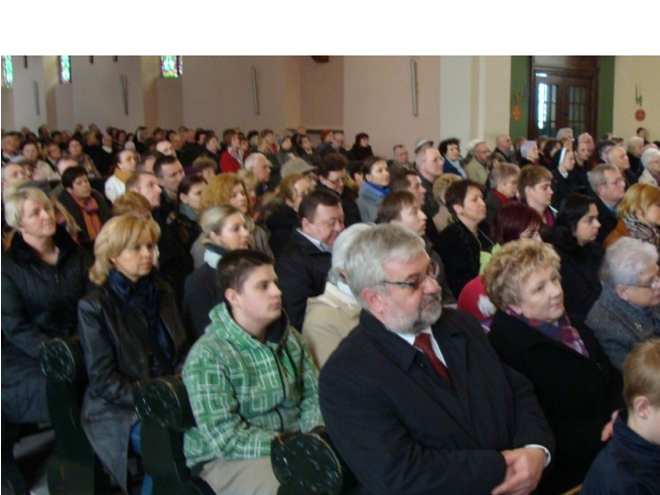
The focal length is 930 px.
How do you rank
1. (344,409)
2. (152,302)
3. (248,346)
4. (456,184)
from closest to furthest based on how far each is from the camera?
(344,409) < (248,346) < (152,302) < (456,184)

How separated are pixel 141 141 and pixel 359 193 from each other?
8.36 meters

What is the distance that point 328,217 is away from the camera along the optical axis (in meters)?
4.79

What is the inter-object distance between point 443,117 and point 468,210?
26.4ft

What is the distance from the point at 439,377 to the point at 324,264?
2088 millimetres

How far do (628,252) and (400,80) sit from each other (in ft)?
34.3

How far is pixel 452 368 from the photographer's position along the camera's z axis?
271 cm

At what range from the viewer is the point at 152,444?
3.39 m

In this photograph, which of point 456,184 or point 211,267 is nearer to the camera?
point 211,267

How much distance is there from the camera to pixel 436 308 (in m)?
2.69

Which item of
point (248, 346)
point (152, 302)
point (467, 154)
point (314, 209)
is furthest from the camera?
point (467, 154)

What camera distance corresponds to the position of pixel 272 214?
6.28 m

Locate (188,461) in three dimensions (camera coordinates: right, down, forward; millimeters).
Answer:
(-494, 750, 3304)

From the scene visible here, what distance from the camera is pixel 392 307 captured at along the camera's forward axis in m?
2.68

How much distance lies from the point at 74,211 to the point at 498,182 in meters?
3.09

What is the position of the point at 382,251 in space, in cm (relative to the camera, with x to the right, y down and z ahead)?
(15, 1, 270)

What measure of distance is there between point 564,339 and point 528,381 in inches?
14.0

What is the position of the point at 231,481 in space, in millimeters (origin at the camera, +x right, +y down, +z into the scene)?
(-339, 804, 3223)

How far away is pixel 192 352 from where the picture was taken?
3202 mm

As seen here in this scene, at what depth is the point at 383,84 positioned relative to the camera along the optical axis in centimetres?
1410

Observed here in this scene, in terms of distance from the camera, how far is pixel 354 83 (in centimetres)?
1482

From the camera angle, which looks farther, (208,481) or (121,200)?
(121,200)

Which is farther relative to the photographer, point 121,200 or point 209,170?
point 209,170
